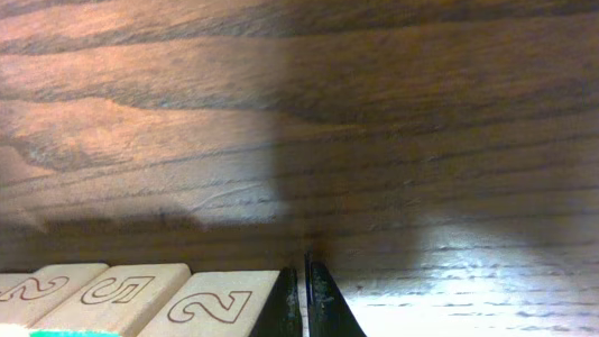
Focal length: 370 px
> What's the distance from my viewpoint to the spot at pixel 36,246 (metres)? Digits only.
0.126
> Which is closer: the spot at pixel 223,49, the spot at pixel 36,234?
spot at pixel 223,49
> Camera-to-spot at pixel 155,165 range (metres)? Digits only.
0.103
